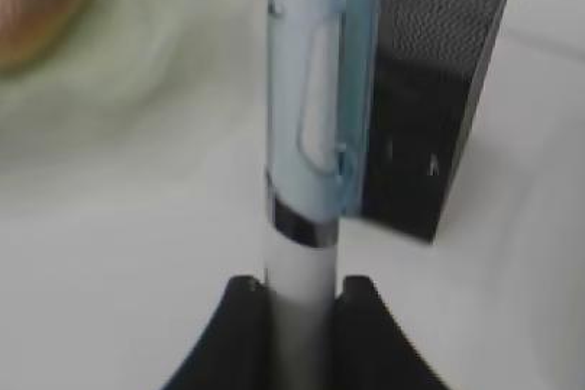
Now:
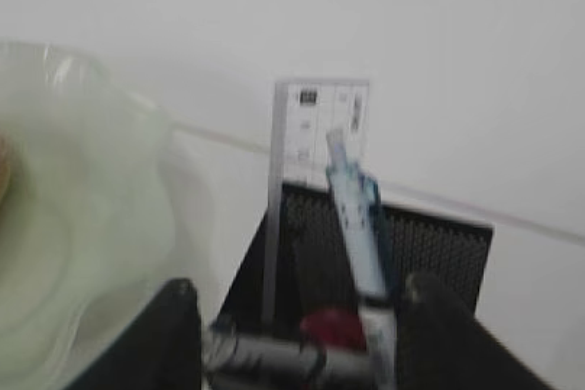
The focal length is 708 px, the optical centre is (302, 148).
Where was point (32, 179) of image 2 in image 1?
out of view
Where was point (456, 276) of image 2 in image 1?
[483, 5]
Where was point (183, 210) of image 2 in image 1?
[246, 4]
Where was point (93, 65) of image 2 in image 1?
out of view
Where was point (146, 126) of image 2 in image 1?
out of view
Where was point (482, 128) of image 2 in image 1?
out of view
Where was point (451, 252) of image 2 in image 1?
out of view
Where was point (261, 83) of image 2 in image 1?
out of view
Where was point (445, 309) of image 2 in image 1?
on the gripper
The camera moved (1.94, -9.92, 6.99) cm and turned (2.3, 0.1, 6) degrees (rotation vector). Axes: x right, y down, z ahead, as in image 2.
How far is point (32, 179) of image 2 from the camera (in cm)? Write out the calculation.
Match in image 1: out of view, so can't triangulate
Estimated depth ≈ 38.6 cm
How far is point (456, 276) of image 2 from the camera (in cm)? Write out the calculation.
Match in image 1: (483, 5)
Lens distortion: small
Without the rotation = (483, 5) rotated by (-2.3, -0.1, -6) degrees = (466, 17)
Disparity in y = 17 - 276 = -259 px
Pixels from centre = 17 - 148 = -131 px
Depth = (focal length · move down - pixels from centre · move ahead) / disparity = (708 · (-9.92) - (-131) · 6.99) / (-259) = (-7023.36 - (-915.69)) / (-259) = -6107.67 / (-259) = 23.6 cm
